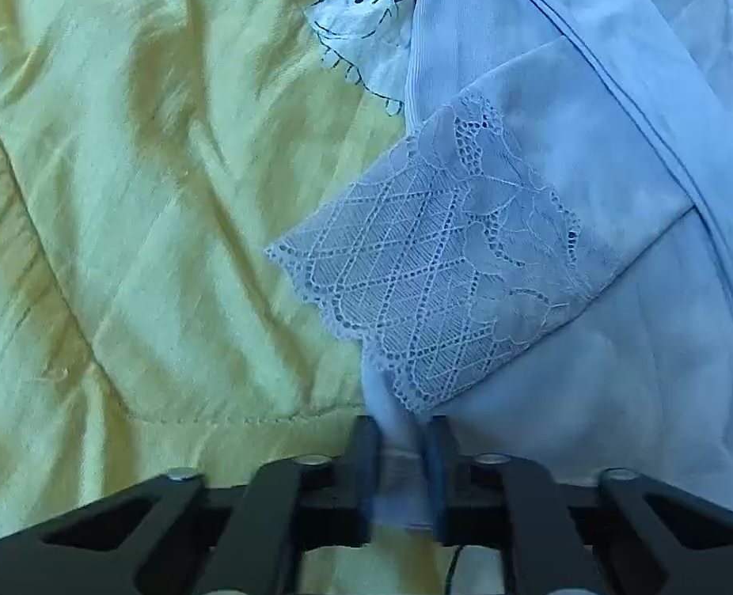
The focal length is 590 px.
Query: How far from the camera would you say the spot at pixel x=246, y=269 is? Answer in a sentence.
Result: The spot at pixel x=246, y=269 sits about 15.9 cm away.
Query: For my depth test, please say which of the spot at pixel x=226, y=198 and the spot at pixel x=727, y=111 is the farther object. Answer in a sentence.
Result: I think the spot at pixel x=727, y=111.
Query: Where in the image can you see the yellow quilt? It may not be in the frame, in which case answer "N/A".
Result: x=51, y=79
